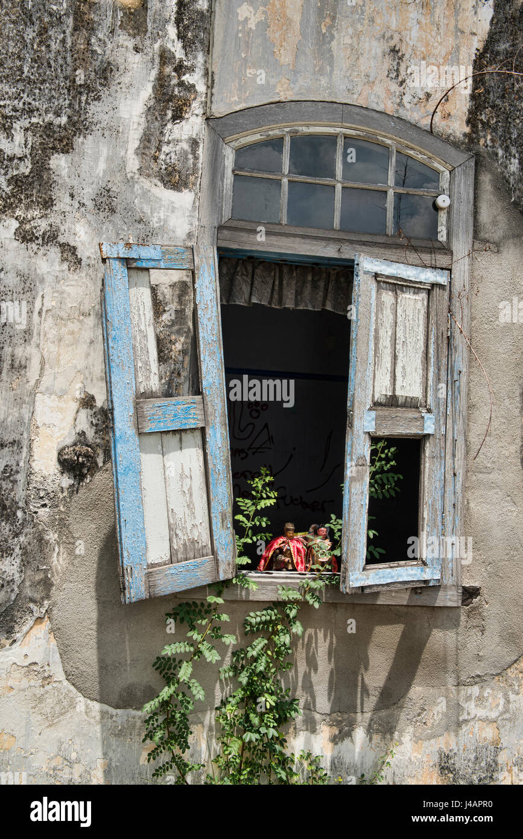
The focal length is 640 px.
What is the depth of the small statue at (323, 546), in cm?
346.5
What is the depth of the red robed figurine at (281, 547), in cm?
362.3
